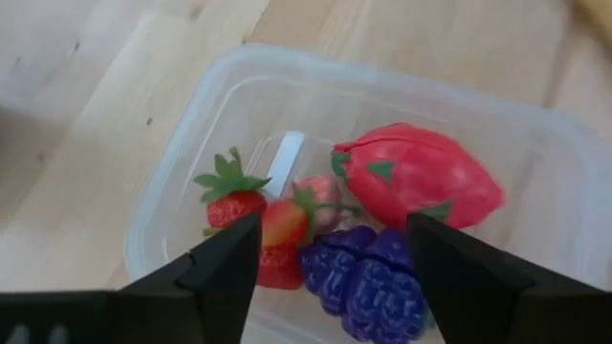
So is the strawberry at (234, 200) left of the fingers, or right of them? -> Left.
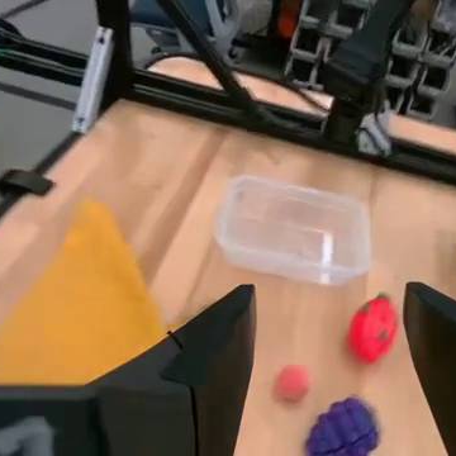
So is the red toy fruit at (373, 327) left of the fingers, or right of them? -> Right.
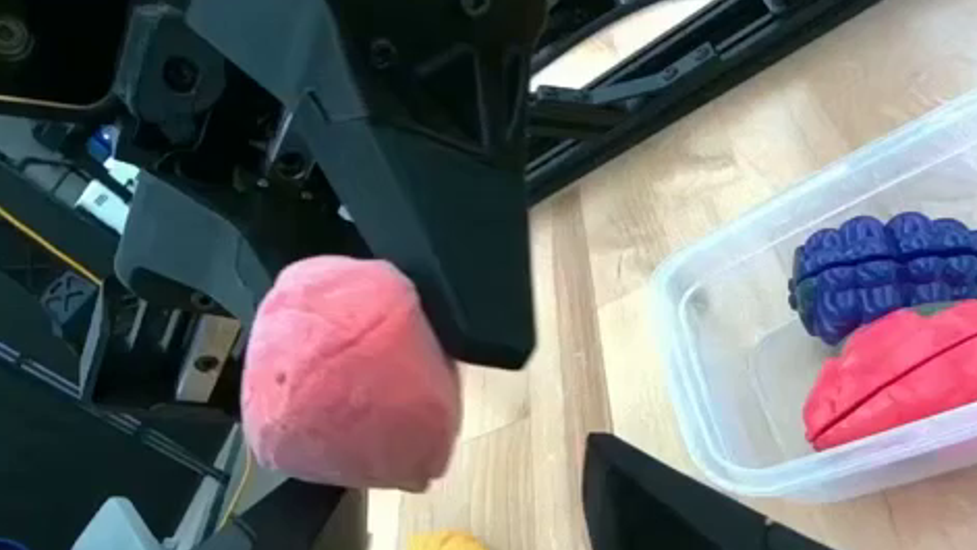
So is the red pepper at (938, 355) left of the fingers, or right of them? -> Right.
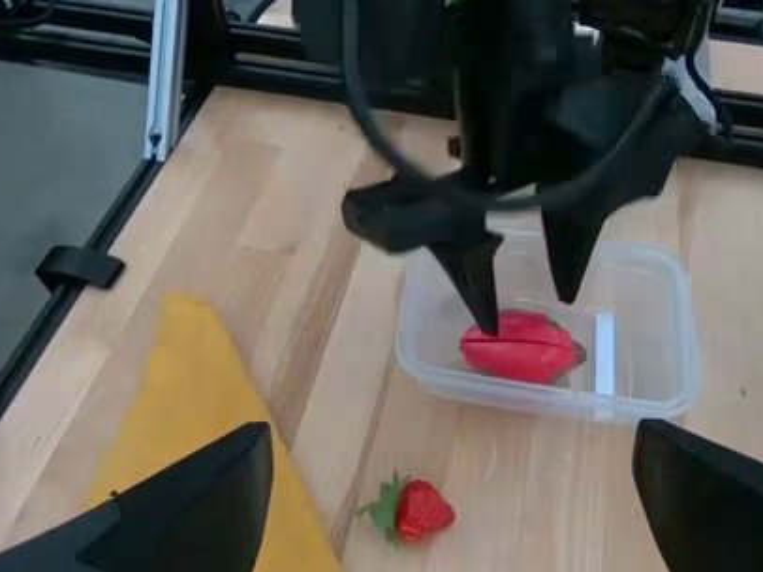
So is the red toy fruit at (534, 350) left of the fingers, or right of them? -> Right.
